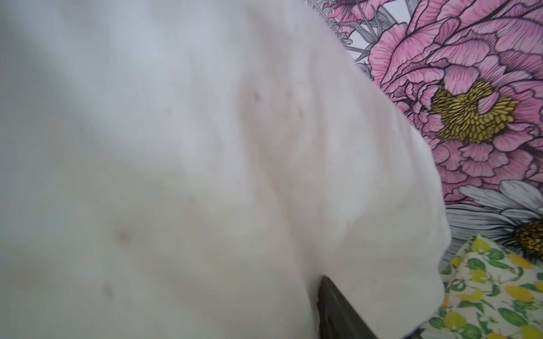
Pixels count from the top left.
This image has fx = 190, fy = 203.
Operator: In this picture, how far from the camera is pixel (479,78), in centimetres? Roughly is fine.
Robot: Approximately 27 centimetres.
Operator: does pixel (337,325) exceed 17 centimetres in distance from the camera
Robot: Nope.
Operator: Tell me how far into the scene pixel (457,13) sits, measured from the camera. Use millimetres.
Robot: Approximately 257 millimetres.
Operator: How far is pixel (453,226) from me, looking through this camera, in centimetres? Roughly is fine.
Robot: Approximately 38 centimetres.
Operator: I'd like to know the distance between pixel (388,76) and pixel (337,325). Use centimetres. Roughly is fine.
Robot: Approximately 41 centimetres.
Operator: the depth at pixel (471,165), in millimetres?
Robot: Approximately 320 millimetres.
